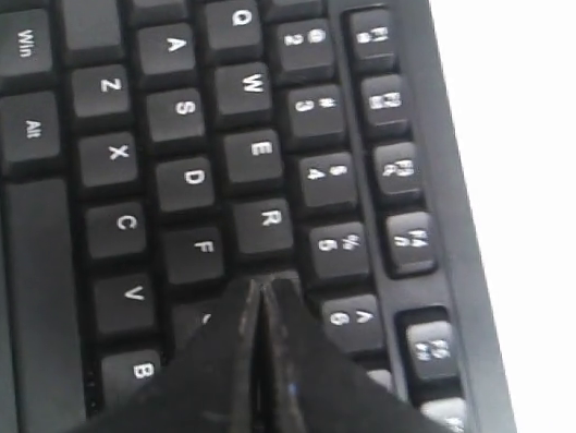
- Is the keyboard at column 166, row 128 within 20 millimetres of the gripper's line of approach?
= No.
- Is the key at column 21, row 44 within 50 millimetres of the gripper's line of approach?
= No.
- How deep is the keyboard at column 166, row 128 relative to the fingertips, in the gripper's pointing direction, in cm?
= 4.1
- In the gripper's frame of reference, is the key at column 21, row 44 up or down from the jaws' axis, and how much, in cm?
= 6.1 up
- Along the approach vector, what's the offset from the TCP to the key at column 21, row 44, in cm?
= 5.2
